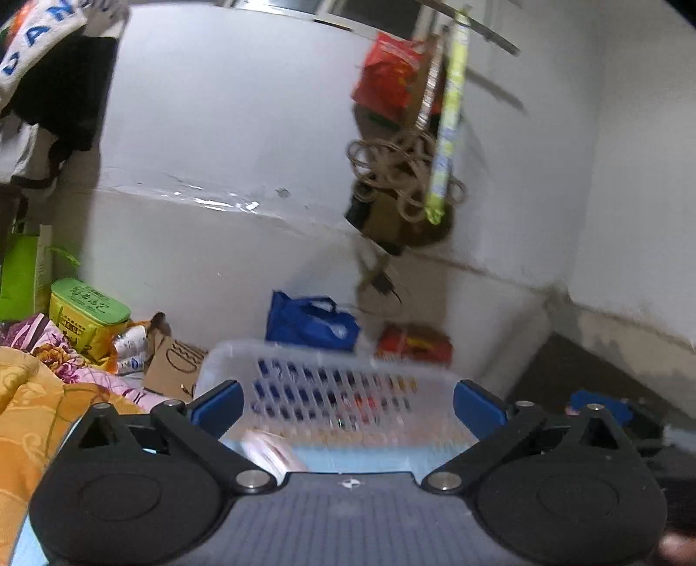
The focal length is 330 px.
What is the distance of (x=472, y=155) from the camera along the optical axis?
0.934 meters

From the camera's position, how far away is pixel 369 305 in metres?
1.007

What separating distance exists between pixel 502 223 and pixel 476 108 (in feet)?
1.377

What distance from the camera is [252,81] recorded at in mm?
745

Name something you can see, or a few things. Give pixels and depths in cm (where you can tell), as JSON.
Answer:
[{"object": "pinkish-white packet", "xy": [271, 453]}, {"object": "red box", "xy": [413, 343], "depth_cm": 103.8}, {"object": "blue bag", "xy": [311, 321], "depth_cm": 86.4}, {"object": "green-lidded yellow tin", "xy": [87, 315], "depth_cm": 68.7}]

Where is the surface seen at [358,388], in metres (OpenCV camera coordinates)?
(0.012, 0.088, 0.353)

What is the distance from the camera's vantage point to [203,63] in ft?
2.267

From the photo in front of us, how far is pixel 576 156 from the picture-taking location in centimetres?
100.3

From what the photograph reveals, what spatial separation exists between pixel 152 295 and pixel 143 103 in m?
0.607

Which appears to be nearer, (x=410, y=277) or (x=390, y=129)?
(x=390, y=129)

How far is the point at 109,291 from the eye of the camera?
827 millimetres

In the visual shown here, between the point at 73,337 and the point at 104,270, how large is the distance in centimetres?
23.9

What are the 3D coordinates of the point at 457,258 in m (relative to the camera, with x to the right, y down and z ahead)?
(0.367, -0.167, 1.028)

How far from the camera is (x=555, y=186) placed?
1.023 metres

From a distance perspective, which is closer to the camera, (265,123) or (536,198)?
(265,123)

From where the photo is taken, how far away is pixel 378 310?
1019 mm

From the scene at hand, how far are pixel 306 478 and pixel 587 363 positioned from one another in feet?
4.168

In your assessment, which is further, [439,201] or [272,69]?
[272,69]
